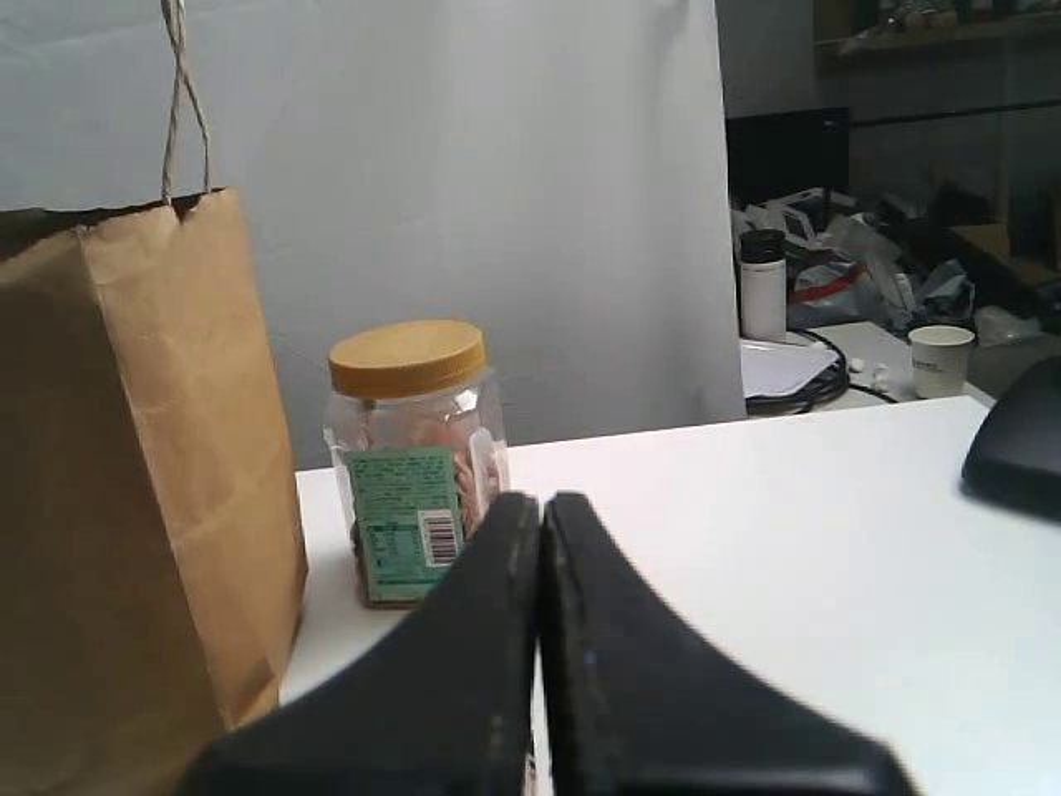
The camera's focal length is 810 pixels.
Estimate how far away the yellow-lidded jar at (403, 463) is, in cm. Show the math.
Actual size ≈ 10.3 cm
Edges: (338, 479), (504, 439)
Size in pixels = √((504 - 338)² + (479 - 439)²) = 171 px
Depth = focal length × actual size / size in pixels = 810 × 10.3 / 171 = 48.8 cm
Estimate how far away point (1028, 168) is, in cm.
323.4
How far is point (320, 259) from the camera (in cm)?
89.9
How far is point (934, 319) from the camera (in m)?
2.897
